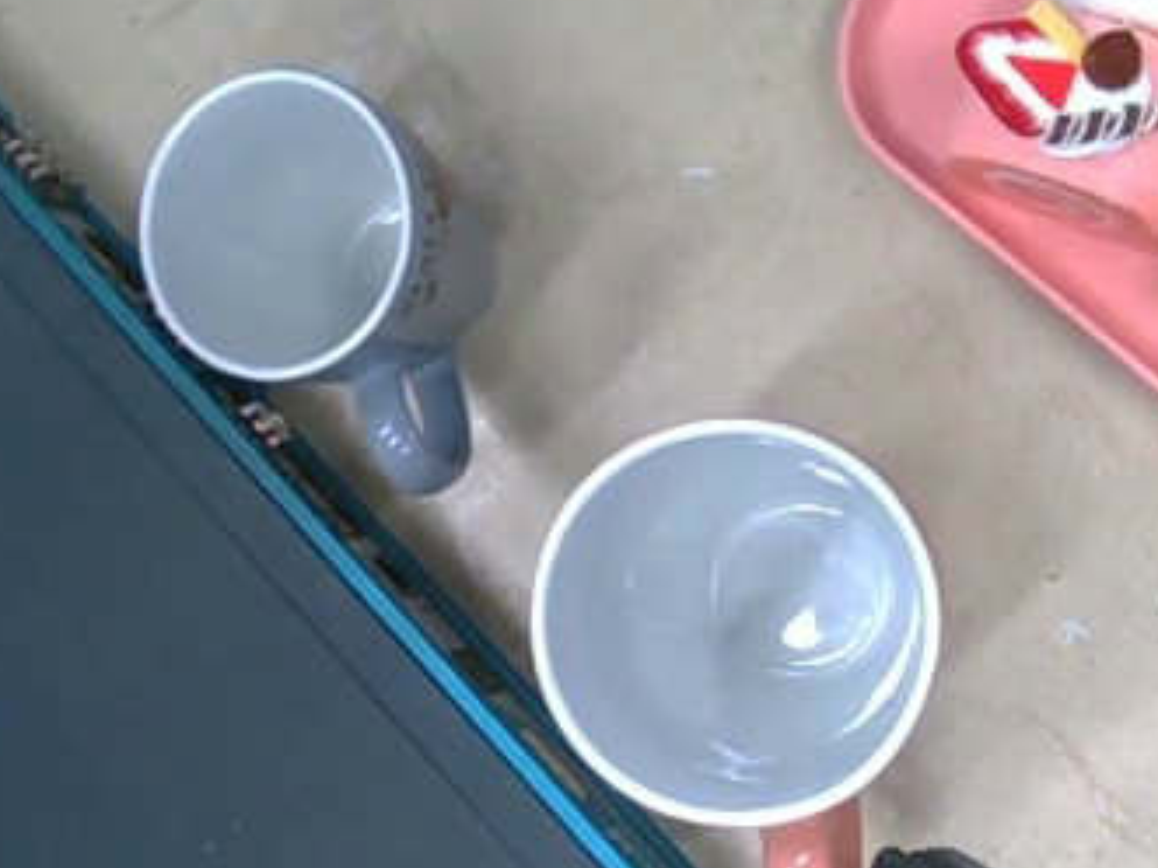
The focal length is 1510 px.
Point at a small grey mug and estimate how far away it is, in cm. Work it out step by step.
Pixel: (316, 257)
Edge pixels: (160, 150), (457, 341)
Apparent size = √((457 − 160)² + (341 − 150)²) = 353 px
Actual size ≈ 8.1 cm
Distance from the camera = focal length × actual size / apparent size = 1510 × 8.1 / 353 = 34.6 cm
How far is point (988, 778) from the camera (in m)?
0.383
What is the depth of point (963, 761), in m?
0.385
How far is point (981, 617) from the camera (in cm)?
38.0
